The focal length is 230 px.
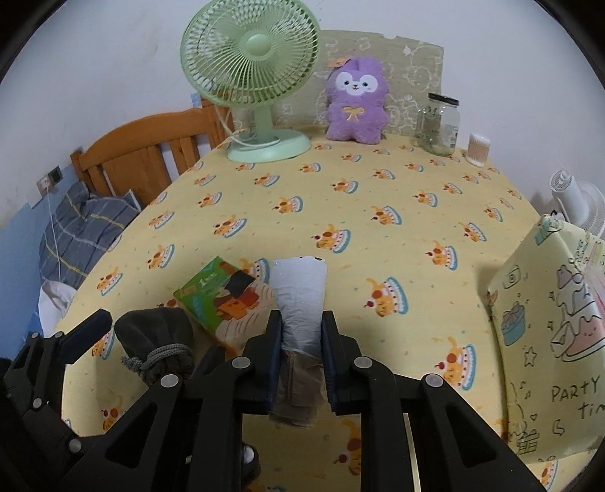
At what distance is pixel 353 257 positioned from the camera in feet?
0.69

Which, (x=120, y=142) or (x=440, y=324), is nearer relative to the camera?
(x=440, y=324)

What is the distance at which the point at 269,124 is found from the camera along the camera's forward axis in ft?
1.31

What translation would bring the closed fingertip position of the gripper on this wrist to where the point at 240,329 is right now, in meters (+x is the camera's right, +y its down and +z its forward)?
(-0.039, 0.007, 0.009)

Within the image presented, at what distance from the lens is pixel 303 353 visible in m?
0.10

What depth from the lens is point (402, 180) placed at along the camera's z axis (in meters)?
0.32

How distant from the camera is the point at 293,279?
119mm

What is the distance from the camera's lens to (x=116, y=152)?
62.8cm

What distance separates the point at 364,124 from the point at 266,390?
19.35 inches

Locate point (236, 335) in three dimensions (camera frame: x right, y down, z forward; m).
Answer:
(-0.040, 0.047, 0.136)

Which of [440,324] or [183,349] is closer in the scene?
[183,349]

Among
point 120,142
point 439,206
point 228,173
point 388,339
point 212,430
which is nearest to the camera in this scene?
point 212,430

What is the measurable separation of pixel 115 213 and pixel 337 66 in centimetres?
84.3

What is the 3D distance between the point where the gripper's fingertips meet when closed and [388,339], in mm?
68

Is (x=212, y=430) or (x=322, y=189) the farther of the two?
(x=322, y=189)

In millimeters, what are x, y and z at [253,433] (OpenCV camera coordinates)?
(-29, 106, 112)

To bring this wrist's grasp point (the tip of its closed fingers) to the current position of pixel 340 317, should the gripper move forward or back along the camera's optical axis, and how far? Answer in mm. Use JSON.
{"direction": "forward", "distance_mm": 39}

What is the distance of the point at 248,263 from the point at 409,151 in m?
0.41

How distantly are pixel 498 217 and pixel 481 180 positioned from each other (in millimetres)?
137

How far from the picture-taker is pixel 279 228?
0.25 m

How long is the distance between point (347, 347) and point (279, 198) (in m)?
0.24

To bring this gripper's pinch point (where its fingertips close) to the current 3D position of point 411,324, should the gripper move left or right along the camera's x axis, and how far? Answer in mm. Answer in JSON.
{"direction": "right", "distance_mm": 83}

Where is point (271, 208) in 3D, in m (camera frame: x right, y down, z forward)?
(-0.035, -0.062, 0.276)

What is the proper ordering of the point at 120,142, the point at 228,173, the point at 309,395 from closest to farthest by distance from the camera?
the point at 309,395, the point at 228,173, the point at 120,142

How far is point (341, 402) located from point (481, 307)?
174 mm

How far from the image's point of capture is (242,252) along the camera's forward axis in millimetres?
224

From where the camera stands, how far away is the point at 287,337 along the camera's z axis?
0.10m
